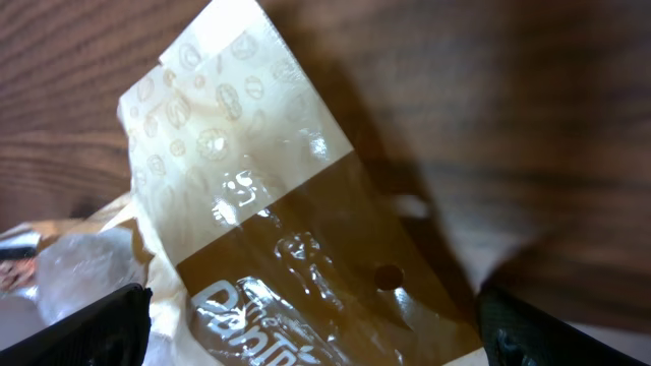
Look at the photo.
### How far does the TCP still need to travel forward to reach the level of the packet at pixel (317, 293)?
11 mm

